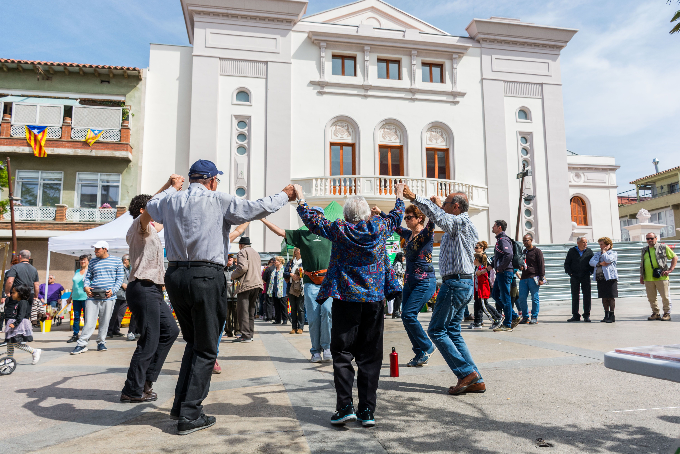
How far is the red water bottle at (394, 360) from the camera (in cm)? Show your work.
Opposite edges: (393, 347), (394, 377)
Physical size ≈ 31.1 cm
Apparent size = √((394 - 393)² + (377 - 347)²) = 30 px
Focal length ≈ 460 px
Distance from the camera = focal length × physical size / apparent size = 460 × 31.1 / 30 = 476.9 cm
